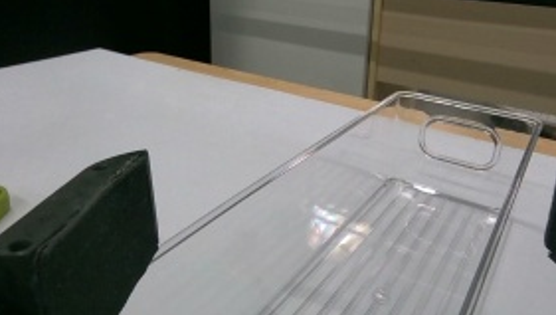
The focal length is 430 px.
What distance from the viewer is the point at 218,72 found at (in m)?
0.685

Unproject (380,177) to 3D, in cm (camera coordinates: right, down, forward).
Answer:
(7.7, 1.5, 31.6)

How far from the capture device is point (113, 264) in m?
0.078

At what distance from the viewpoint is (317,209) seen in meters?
0.246

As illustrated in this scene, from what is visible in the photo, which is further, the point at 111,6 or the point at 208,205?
the point at 111,6

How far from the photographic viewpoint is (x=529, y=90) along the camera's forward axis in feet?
4.186

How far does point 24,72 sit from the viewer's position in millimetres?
603

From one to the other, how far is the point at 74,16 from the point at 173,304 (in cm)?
154.6

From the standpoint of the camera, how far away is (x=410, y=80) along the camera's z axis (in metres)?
1.506

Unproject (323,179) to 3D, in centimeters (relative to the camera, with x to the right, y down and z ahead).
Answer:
(2.6, 1.2, 24.3)

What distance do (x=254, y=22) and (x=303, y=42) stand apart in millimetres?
250

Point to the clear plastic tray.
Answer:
(408, 230)

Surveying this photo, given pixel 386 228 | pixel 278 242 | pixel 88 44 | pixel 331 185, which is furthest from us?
pixel 88 44

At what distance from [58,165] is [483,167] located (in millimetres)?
328

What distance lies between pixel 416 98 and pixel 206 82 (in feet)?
1.117

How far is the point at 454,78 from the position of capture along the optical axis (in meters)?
1.408

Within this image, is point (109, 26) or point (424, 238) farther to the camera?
point (109, 26)

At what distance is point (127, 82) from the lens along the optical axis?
22.31 inches
